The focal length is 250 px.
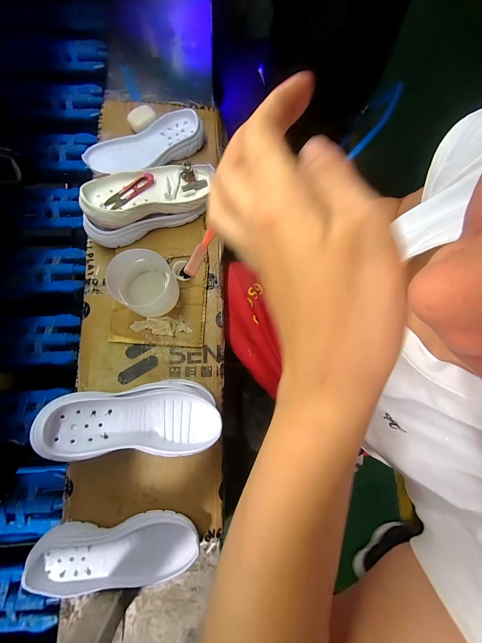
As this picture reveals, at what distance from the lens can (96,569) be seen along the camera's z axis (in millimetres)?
357

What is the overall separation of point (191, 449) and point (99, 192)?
16.99 inches

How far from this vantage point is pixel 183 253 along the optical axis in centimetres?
46.7

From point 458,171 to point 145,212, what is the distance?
41.9 cm

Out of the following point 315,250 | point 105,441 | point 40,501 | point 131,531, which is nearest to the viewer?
point 315,250

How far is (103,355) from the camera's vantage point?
17.04 inches

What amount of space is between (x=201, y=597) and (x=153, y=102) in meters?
0.933

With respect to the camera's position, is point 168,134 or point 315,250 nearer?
point 315,250

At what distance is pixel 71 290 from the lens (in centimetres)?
48.7

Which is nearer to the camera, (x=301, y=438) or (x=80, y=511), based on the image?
(x=301, y=438)

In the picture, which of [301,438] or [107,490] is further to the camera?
[107,490]

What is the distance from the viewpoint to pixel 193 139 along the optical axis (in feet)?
1.636

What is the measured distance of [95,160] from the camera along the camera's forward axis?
471mm

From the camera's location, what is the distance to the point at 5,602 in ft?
1.289

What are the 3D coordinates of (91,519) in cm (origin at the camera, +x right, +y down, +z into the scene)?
(-22.5, 29.8, 37.1)

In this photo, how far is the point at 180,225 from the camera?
1.561 ft

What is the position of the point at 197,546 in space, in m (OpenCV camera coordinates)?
(-0.064, 0.328, 0.357)

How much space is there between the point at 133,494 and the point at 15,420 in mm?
249

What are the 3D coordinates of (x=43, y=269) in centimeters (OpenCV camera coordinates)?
(-39.9, -10.4, 49.5)

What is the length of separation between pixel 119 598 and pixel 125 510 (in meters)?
0.111

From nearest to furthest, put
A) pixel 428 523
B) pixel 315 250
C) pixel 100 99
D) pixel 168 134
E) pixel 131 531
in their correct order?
pixel 315 250, pixel 428 523, pixel 131 531, pixel 168 134, pixel 100 99

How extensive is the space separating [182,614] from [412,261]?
1.893 feet

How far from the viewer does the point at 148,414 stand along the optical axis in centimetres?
36.0
